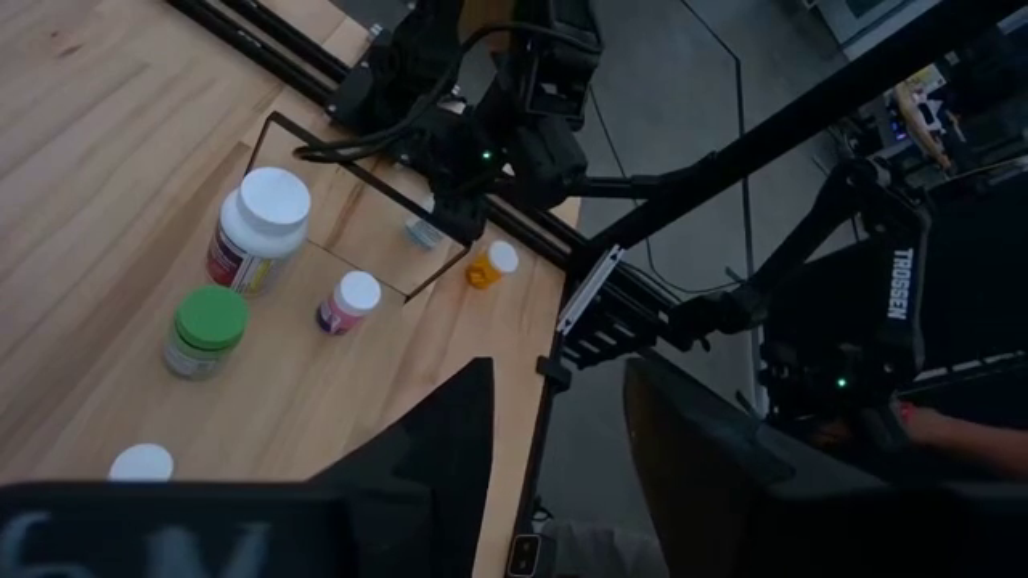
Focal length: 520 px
Suppose wrapping paper unrolled sideways across the frame reached the small white-capped medicine bottle located at (x=355, y=297) first and the white cap located at (x=145, y=464) second. Which edge, left or right, did it start at? Format: JSON
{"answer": "right"}
Would the small white-capped medicine bottle located at (x=355, y=297) have to move rightward in the picture to reach its centre? Format: JSON
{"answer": "yes"}
Treating the picture as a map oriented with north at the top, which is further south: the small white-capped medicine bottle located at (x=355, y=297) or the white bottle located at (x=265, y=209)? Format: JSON
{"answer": "the small white-capped medicine bottle"}
